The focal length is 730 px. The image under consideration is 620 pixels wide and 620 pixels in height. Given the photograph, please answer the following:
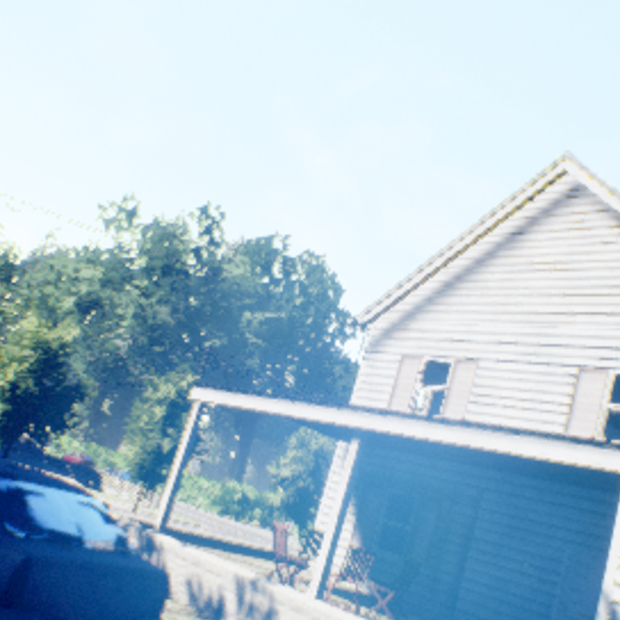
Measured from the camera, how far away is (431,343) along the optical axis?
62.0 ft

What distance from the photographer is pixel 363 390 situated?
65.3 ft

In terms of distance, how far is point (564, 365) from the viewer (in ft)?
52.5

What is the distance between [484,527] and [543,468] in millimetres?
2805

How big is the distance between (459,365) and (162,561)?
8831 millimetres

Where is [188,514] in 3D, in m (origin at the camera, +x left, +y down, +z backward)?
(9.22, 15.53, -54.71)

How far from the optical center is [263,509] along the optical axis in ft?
230

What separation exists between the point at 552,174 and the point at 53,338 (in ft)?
62.1

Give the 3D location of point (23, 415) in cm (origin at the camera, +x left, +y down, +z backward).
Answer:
(1043, 391, -2678)

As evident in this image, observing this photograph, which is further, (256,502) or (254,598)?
(256,502)

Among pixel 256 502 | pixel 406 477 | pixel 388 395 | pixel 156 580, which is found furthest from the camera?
pixel 256 502

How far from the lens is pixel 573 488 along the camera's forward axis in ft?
48.4

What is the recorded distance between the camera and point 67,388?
88.8 feet

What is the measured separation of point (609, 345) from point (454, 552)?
5.71 m

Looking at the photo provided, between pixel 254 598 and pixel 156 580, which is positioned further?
pixel 254 598

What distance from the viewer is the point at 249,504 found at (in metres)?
68.8

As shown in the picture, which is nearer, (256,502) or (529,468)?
(529,468)

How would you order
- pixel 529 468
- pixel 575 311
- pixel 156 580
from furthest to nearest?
1. pixel 575 311
2. pixel 529 468
3. pixel 156 580

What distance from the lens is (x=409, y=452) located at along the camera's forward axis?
58.1 ft

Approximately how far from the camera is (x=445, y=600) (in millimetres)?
15702

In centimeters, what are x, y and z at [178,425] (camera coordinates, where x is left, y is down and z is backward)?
(548, 486, -3052)

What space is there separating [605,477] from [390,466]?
656cm

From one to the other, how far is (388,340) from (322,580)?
8.90 metres
